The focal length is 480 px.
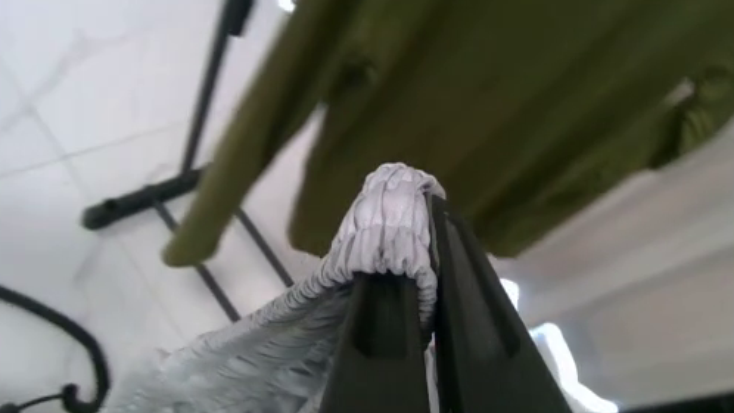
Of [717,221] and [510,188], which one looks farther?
[717,221]

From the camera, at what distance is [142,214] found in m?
0.992

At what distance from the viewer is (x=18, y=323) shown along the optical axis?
2.655 ft

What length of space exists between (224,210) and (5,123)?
70.5 cm

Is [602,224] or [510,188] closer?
[510,188]

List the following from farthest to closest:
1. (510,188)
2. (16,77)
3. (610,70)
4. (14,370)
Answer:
(16,77)
(14,370)
(510,188)
(610,70)

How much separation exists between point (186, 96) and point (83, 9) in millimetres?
324

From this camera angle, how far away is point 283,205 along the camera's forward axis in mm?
1146

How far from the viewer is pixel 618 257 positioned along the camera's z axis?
3.431 ft

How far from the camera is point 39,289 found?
2.784 ft

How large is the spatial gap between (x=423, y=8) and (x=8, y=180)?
0.919 m

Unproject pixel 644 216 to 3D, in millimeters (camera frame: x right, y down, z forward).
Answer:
(580, 20, 980)

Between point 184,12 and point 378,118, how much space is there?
105.0 cm

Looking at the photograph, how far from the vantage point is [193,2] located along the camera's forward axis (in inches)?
52.36

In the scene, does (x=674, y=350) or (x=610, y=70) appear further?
(x=674, y=350)

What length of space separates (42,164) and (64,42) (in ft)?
1.078

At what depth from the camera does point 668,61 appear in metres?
0.407

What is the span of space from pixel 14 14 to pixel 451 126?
1.127m

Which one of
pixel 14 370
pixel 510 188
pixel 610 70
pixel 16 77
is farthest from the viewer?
pixel 16 77

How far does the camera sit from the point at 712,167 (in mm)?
868

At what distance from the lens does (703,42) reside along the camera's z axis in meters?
0.392

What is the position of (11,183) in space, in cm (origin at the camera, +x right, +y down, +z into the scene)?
(-68.3, -4.4, 91.9)

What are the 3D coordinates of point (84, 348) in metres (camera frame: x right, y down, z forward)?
(-0.496, 0.250, 0.833)
